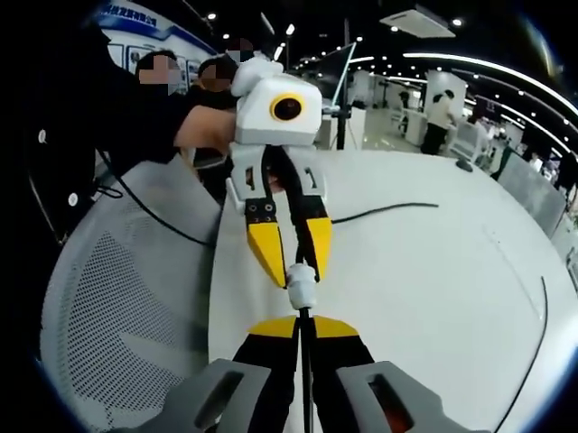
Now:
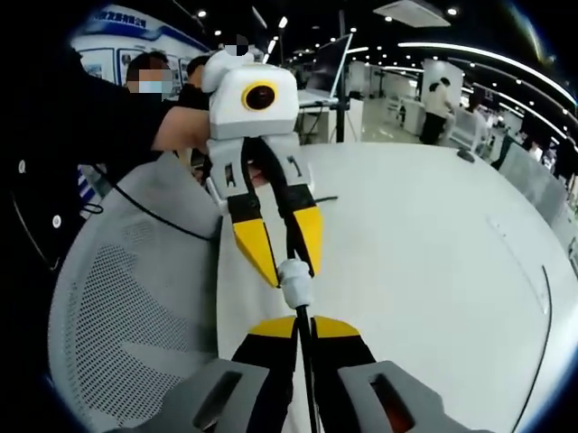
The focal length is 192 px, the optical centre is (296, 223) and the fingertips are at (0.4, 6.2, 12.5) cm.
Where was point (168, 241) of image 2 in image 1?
[165, 241]
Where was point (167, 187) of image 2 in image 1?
[169, 185]
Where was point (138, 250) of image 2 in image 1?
[136, 246]
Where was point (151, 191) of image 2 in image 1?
[152, 189]
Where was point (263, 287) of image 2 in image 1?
[269, 287]
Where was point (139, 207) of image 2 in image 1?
[140, 205]
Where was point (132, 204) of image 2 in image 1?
[133, 200]
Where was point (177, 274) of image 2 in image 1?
[173, 273]
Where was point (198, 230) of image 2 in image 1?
[194, 233]
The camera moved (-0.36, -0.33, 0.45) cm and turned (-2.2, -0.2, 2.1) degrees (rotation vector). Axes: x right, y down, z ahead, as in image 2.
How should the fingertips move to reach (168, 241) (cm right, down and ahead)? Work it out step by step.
Match in image 1: (165, 241)
Lens distortion: too large to triangulate
Estimated depth ≈ 20.7 cm
Right of the camera ≈ -16.5 cm
Down from the camera ≈ 2.3 cm
From the fingertips = (right, down, depth) - fingertips = (-16.5, 2.3, 20.7) - (0.4, 6.2, 12.5) = (-16.9, -3.9, 8.2) cm
Between the fingers? no
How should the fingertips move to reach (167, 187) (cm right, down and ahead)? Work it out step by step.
Match in image 1: (169, 185)
Lens distortion: too large to triangulate
Estimated depth ≈ 23.6 cm
Right of the camera ≈ -19.3 cm
Down from the camera ≈ -5.5 cm
From the fingertips = (right, down, depth) - fingertips = (-19.3, -5.5, 23.6) - (0.4, 6.2, 12.5) = (-19.7, -11.7, 11.1) cm
Between the fingers? no
